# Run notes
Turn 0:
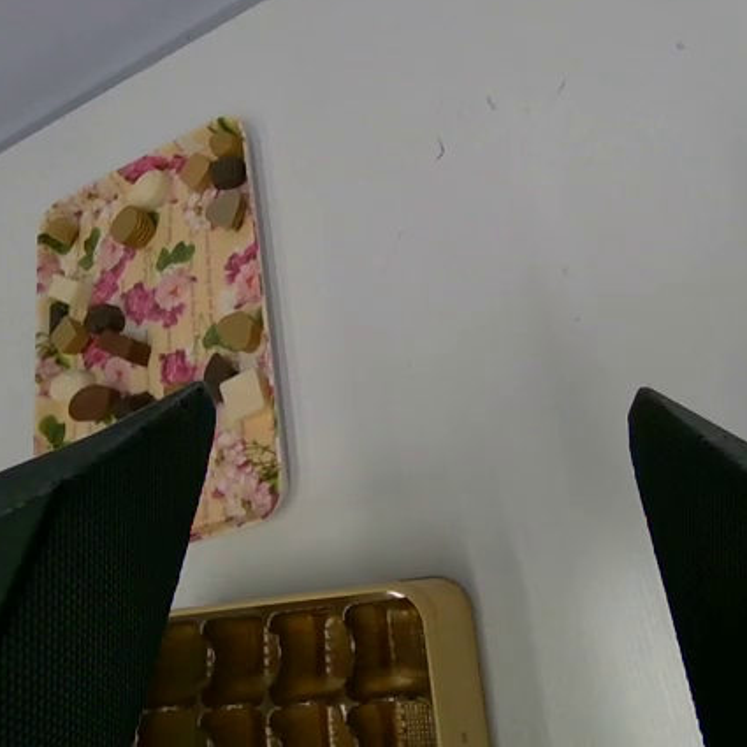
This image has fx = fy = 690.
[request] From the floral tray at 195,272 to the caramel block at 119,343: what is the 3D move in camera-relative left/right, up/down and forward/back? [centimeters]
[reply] Left: 5.3 cm, down: 5.0 cm, back: 0.6 cm.
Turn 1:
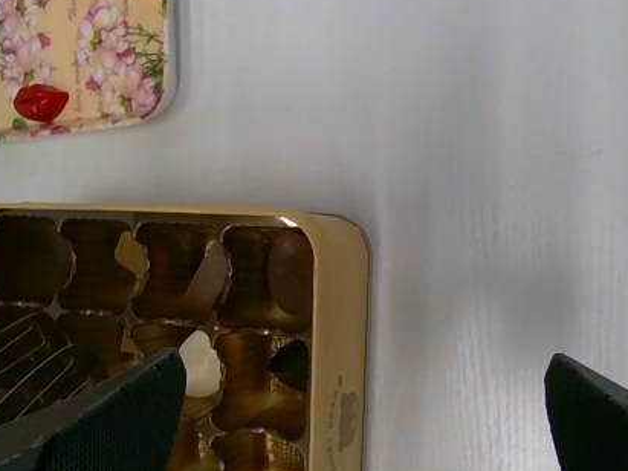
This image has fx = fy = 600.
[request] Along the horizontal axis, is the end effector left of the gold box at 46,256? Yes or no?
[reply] No.
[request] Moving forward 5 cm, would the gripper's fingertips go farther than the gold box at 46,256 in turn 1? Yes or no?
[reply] No.
